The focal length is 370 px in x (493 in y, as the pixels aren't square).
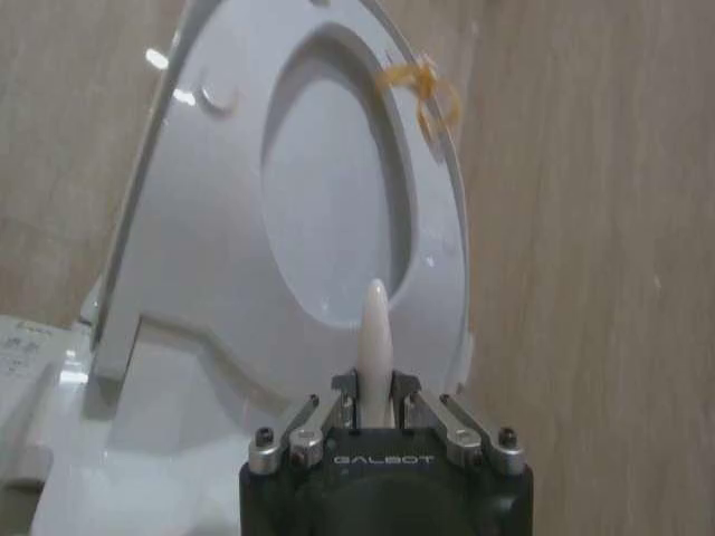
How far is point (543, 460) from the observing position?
615 millimetres

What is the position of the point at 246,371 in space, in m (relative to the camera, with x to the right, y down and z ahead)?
(-0.115, 0.074, 0.361)

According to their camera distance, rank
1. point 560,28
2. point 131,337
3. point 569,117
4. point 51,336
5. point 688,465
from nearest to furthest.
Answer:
point 131,337
point 51,336
point 688,465
point 569,117
point 560,28

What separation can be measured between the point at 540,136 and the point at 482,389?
1.423 ft

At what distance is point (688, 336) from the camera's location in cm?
49.7

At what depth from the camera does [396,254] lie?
497 mm

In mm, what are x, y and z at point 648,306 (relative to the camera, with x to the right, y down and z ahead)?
(436, 40, 544)

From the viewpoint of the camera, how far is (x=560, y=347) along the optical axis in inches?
25.14

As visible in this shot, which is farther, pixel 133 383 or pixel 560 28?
pixel 560 28

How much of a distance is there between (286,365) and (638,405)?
51.0cm

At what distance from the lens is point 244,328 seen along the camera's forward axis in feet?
1.140

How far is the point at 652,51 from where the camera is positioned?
64.3 cm

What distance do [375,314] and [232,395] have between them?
228 millimetres

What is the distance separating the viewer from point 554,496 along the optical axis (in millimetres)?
586

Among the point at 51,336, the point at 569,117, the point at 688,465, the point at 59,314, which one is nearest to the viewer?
the point at 51,336

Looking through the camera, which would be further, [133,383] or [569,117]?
[569,117]

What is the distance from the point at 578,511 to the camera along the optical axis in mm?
553

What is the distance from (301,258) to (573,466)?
19.69 inches

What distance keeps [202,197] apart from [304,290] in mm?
141

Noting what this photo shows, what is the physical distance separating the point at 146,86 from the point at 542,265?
0.762m

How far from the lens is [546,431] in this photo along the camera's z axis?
0.622 metres

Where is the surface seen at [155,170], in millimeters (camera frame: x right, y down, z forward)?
(-171, -63, 299)
